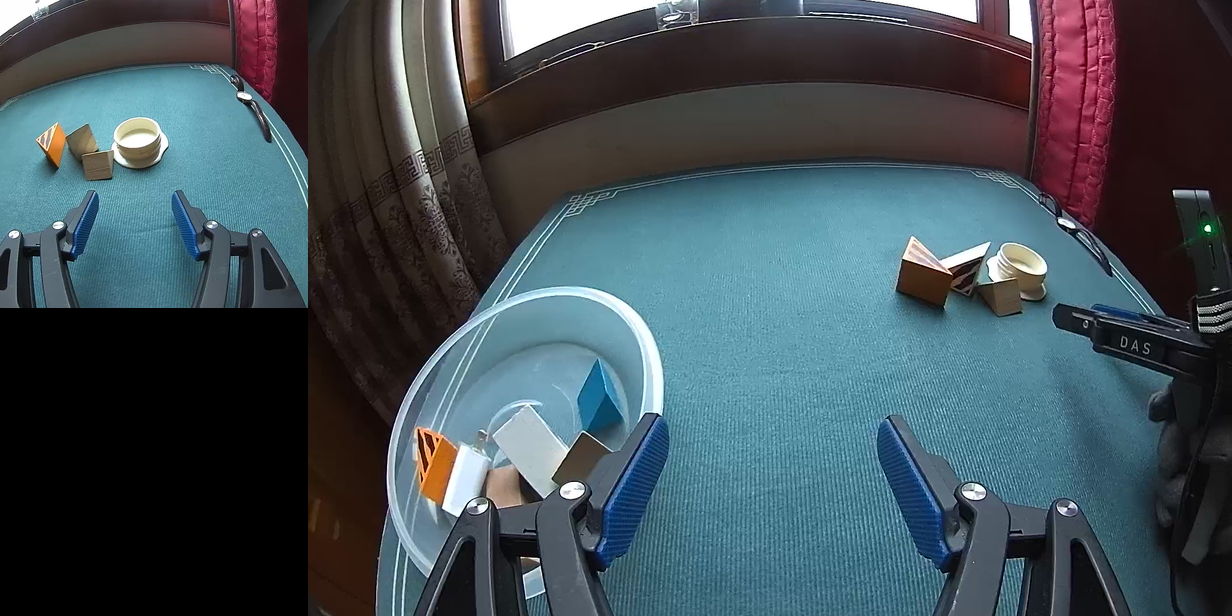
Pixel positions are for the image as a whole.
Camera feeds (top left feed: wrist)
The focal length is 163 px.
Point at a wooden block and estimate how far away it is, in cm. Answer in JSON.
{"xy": [98, 169], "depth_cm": 16.0}
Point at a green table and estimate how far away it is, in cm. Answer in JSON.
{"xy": [214, 176], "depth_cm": 14.2}
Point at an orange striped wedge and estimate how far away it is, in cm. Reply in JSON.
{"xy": [52, 144], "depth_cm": 17.6}
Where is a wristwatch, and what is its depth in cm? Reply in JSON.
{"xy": [252, 105], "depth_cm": 19.5}
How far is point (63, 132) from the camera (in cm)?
21.1
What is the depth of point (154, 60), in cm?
42.1
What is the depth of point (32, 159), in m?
0.202
